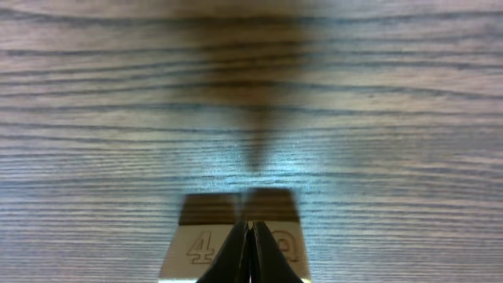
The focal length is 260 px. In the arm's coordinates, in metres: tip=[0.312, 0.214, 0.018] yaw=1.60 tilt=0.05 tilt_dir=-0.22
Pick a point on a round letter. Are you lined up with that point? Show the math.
Round letter: at (287, 245)
Where the gripper would land: (249, 191)
Error right in the image: about 0.016 m
Error up in the image: about -0.018 m
Image right, in the arm's axes = (cos(yaw), sin(yaw)) = (cos(1.60), sin(1.60)) = (-0.029, 1.000)
Image up, in the arm's axes = (-sin(yaw), cos(yaw)) = (-1.000, -0.029)
Move = error right * image right + error up * image up = 0.016 * (-0.029, 1.000) + (-0.018) * (-1.000, -0.029) = (0.018, 0.017) m
Goal = tip + move = (0.312, 0.214) + (0.018, 0.017) = (0.330, 0.231) m
Distance to move = sqrt(0.018^2 + 0.017^2) = 0.025 m
Lined up (within 0.02 m)? 0.025 >= 0.02, so no
